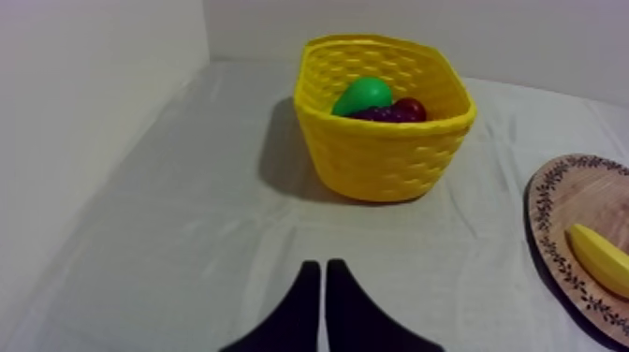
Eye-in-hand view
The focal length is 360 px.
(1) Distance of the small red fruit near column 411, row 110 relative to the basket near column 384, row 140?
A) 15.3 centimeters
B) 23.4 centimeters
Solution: A
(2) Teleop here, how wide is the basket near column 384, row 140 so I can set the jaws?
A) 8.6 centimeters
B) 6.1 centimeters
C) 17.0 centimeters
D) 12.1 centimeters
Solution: C
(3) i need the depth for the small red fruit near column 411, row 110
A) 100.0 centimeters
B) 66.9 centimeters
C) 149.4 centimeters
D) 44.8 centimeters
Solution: D
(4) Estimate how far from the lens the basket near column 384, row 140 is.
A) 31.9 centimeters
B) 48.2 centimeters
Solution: A
